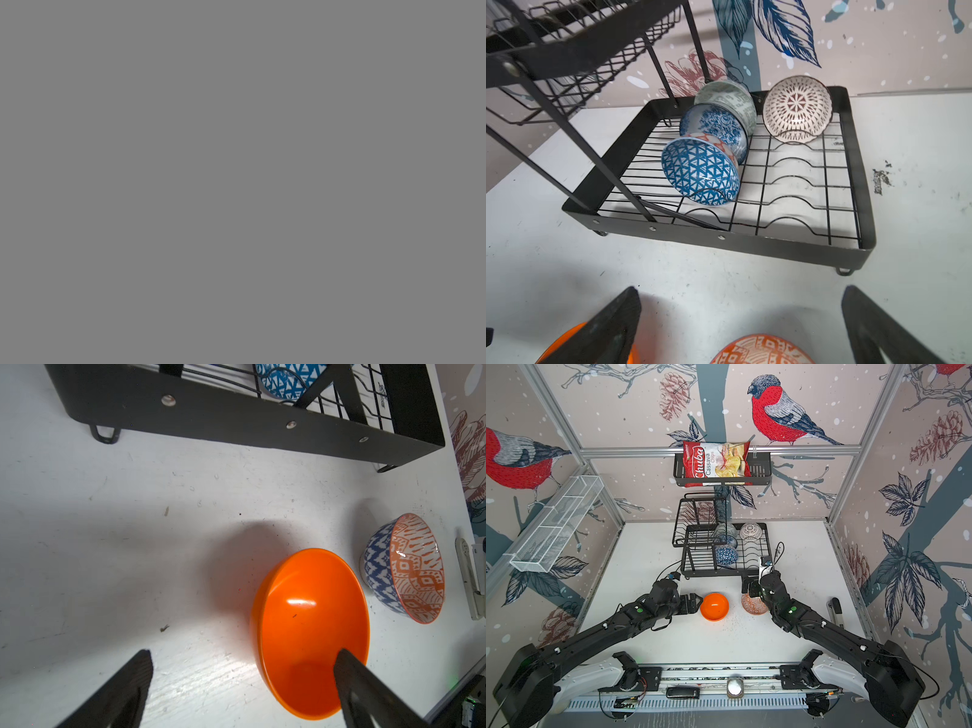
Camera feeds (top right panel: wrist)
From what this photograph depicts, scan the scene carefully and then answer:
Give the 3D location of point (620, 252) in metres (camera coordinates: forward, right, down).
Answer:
(0.330, -0.167, 0.101)

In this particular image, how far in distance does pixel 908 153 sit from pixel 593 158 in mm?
429

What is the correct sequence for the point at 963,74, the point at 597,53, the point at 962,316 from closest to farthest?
the point at 597,53
the point at 962,316
the point at 963,74

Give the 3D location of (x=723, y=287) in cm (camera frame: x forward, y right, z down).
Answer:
(26.1, -0.6, 12.5)

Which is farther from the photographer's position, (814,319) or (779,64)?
(779,64)

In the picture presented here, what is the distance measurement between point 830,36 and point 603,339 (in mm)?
536

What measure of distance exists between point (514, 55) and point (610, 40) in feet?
0.184

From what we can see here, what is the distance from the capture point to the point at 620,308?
0.084m

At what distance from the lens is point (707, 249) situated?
29.7 cm

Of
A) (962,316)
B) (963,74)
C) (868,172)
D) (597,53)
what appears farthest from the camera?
(963,74)

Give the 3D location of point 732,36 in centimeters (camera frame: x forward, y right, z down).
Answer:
(46.3, 0.9, -31.2)

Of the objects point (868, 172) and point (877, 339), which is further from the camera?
point (868, 172)

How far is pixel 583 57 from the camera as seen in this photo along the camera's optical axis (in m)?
0.125

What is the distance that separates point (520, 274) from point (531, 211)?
0.140 m

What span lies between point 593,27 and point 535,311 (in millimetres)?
363

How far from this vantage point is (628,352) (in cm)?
8.9

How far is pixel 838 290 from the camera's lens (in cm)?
22.8

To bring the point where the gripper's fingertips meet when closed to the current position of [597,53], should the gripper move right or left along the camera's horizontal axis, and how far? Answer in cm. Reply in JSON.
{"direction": "left", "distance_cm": 8.5}

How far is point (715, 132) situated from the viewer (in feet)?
1.112

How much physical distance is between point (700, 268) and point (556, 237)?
280mm

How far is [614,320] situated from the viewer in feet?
0.263

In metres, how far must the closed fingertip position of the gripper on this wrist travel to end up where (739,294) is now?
0.176

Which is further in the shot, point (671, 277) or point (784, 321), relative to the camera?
point (671, 277)

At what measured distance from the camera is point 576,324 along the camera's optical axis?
28.0cm

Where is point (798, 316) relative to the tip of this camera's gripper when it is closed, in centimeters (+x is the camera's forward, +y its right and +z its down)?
(12.8, 7.3, 9.0)

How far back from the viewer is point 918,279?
8.46 inches

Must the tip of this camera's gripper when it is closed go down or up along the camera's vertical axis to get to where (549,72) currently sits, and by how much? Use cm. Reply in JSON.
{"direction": "up", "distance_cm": 11.5}
